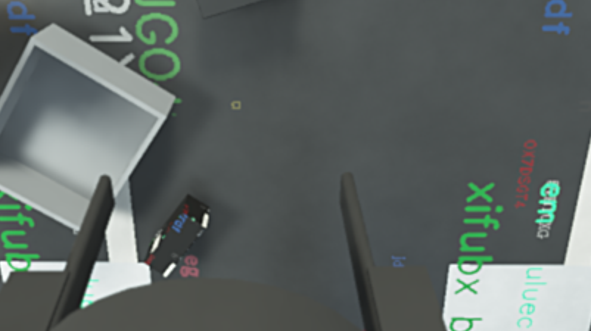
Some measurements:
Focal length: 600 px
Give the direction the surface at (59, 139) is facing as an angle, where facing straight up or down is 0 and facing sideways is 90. 0 degrees
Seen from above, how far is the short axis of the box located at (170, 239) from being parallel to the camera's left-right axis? 40 degrees
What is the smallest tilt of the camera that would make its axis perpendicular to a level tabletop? 26 degrees
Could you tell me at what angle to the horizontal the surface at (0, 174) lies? 89 degrees
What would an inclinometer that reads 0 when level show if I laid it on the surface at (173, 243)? 1 degree
